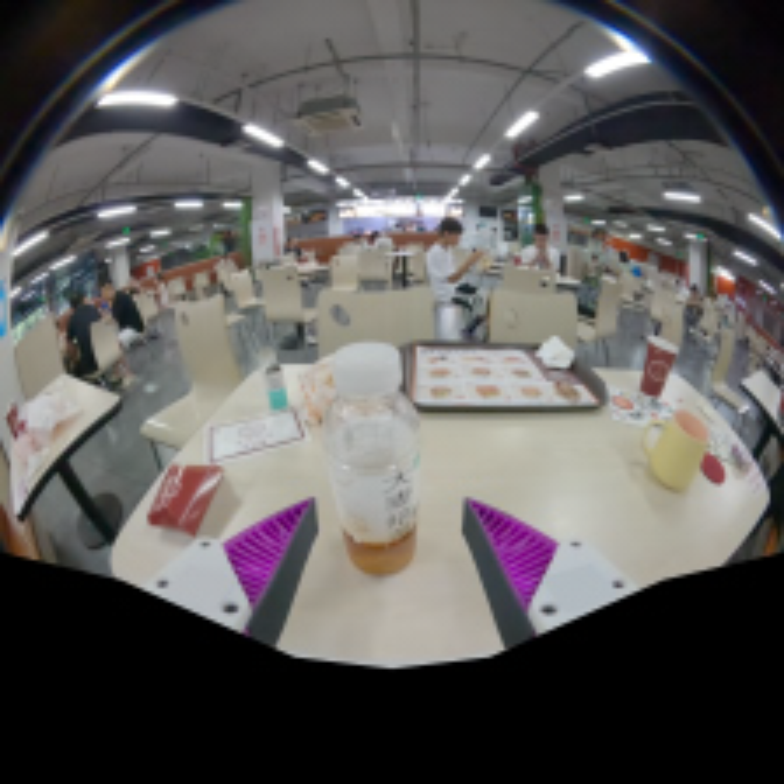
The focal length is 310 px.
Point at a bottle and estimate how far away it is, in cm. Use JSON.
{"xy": [372, 432], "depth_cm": 17.9}
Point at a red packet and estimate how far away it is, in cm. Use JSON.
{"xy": [187, 495], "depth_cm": 28.7}
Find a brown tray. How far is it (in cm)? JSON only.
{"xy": [579, 372], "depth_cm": 58.4}
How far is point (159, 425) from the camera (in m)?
1.027
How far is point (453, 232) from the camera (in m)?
2.351
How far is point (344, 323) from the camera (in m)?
0.885
